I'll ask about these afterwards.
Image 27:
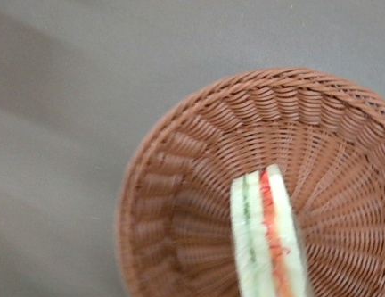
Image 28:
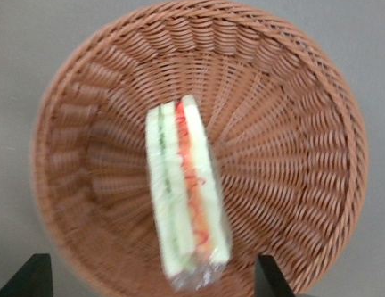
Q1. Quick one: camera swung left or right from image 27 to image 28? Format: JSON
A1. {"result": "right"}

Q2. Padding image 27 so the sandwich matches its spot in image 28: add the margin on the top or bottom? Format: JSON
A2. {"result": "bottom"}

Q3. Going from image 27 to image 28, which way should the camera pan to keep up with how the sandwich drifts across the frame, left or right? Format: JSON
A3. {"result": "left"}

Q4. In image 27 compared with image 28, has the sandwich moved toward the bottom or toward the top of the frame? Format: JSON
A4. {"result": "toward the bottom"}

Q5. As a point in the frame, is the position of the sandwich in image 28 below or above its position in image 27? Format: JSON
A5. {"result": "above"}

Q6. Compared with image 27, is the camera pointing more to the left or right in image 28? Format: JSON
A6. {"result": "right"}

